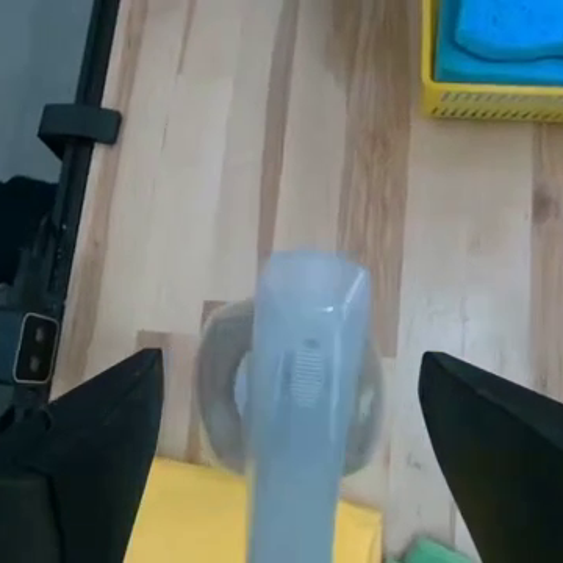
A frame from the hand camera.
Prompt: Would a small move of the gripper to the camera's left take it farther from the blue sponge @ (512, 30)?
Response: yes

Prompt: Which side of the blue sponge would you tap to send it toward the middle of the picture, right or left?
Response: right

